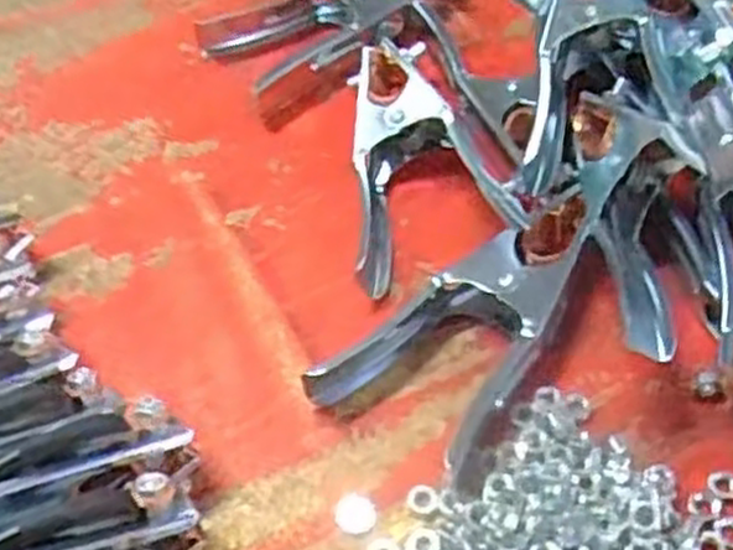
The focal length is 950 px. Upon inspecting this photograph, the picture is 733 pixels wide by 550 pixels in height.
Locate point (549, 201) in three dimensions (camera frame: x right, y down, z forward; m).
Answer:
(0.086, -0.035, 0.448)

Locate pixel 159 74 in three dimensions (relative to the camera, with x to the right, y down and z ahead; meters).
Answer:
(-0.122, -0.118, 0.568)

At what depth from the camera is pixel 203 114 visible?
54.3 centimetres

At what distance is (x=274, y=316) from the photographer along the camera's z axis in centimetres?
45.2

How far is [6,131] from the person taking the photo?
21.73 inches

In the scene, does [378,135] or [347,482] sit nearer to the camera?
[347,482]

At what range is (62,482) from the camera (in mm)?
363

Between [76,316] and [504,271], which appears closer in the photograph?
[504,271]

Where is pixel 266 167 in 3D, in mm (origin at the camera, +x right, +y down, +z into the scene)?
(-53, -57, 511)

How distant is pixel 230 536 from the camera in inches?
15.26

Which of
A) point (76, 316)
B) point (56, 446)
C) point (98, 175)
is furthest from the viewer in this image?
point (98, 175)

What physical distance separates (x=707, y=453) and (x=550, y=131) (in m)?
0.172

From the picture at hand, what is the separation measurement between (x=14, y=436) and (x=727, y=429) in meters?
0.286

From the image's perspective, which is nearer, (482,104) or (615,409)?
(615,409)

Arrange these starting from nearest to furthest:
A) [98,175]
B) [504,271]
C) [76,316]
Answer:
[504,271] < [76,316] < [98,175]

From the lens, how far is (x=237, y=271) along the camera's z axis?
470 millimetres

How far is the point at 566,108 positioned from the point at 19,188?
29.0cm

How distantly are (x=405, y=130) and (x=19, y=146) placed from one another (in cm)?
22.1

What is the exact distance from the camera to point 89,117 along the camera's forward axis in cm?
55.2

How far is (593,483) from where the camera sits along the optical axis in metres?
0.368

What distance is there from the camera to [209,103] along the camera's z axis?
21.62 inches

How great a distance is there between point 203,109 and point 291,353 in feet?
0.588

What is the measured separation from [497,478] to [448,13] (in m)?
0.304
